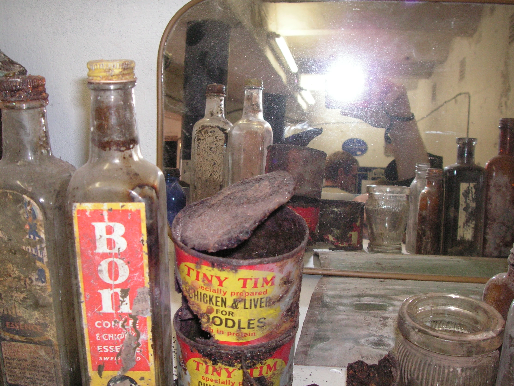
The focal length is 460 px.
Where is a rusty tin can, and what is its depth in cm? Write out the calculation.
Position in the image: (246, 282)
Opposite edges: (197, 315), (306, 242)
Size in the image = sqrt((306 - 197)^2 + (315 - 242)^2) = 131 px
Actual size ≈ 7.6 cm
Distance from the camera = focal length * actual size / size in the image = 460 * 7.6 / 131 = 26.7 cm
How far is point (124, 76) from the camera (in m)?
0.262
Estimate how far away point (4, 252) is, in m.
0.290
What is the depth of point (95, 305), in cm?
27.8
